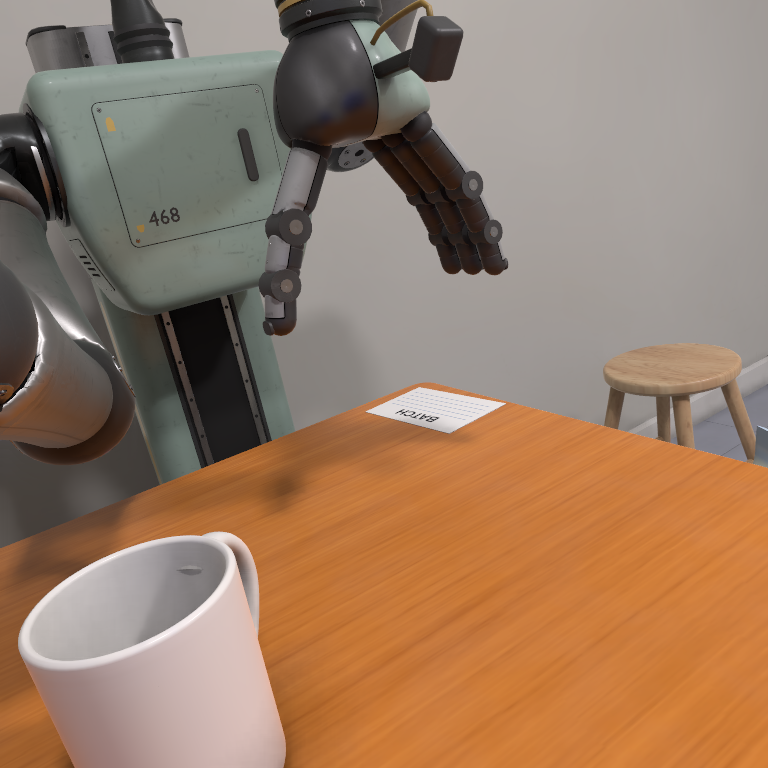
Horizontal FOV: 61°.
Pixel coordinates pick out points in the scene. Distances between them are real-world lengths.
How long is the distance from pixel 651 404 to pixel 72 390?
6.530 feet

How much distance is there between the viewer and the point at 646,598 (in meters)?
0.331

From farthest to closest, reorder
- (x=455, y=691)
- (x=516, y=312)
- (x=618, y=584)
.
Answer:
(x=516, y=312)
(x=618, y=584)
(x=455, y=691)

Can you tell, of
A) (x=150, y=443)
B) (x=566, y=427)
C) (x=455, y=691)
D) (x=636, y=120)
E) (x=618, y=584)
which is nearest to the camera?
(x=455, y=691)

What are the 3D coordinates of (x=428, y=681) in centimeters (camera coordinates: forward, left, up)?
(30.7, -2.1, -13.9)

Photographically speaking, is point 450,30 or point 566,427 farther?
point 566,427

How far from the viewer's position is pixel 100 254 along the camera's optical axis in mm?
730

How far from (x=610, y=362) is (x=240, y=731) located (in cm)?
148.0

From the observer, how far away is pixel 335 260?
141.2 centimetres

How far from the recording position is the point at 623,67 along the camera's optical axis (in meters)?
1.778

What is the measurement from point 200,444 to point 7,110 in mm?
628

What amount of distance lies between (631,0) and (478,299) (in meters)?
0.927

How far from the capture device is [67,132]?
2.251ft

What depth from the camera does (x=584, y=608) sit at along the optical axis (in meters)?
0.333

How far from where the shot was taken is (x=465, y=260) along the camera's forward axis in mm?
455

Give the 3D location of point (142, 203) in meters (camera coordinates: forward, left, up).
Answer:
(0.735, 0.270, 0.202)

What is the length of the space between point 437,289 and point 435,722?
1338 millimetres

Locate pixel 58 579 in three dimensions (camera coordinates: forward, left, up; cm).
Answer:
(47.3, 23.4, -14.1)

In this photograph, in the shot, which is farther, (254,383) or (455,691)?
(254,383)

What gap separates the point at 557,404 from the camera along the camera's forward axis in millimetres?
1842

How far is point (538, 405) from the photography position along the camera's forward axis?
1.803 m

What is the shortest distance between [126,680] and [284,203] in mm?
258
